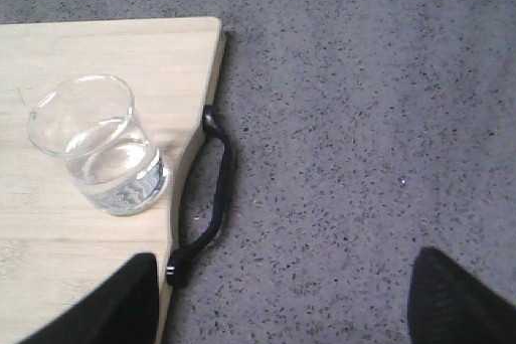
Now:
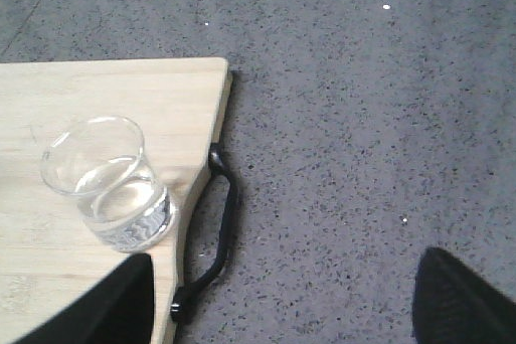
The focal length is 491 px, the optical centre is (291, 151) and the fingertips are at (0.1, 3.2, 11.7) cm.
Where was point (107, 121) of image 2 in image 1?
[94, 80]
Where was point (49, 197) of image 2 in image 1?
[39, 160]
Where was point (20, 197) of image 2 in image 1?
[10, 161]
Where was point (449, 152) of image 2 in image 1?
[448, 112]
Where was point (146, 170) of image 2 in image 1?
[138, 132]
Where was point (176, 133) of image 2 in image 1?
[168, 95]
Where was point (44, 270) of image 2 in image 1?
[36, 234]
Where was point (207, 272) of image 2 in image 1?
[203, 235]
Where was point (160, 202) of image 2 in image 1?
[153, 165]
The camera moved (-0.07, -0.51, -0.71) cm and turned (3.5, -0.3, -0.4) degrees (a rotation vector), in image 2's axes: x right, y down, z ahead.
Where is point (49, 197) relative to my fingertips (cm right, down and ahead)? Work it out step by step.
Same point in image 1: (39, 160)
Lens distortion: small
Without the rotation = (39, 160) rotated by (-3.5, 0.3, 0.4) degrees = (41, 188)
Disparity in y = 188 - 197 = -9 px, too small to triangulate
Depth by eye ≈ 29.6 cm
Right of the camera ≈ -14.4 cm
Down from the camera ≈ 2.8 cm
Offset = (right, down, depth) - fingertips = (-14.4, 2.8, 29.6) - (0.1, 3.2, 11.7) = (-14.5, -0.4, 17.9) cm
Would closing now pinch that exact spot? no
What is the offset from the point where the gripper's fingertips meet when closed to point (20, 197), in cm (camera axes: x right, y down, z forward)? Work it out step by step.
Same point in image 1: (10, 161)
Lens distortion: small
Without the rotation = (10, 161) rotated by (-3.5, 0.3, 0.4) degrees = (12, 189)
Disparity in x = 12 - 20 = -8 px, too small to triangulate
Depth by eye ≈ 29.8 cm
Right of the camera = (x - centre x) · depth / focal length = (20 - 291) · 29.8 / 491 = -16.4 cm
Down from the camera = (y - centre y) · depth / focal length = (197 - 151) · 29.8 / 491 = 2.8 cm
Offset = (right, down, depth) - fingertips = (-16.4, 2.8, 29.8) - (0.1, 3.2, 11.7) = (-16.5, -0.4, 18.1) cm
Would closing now pinch that exact spot? no
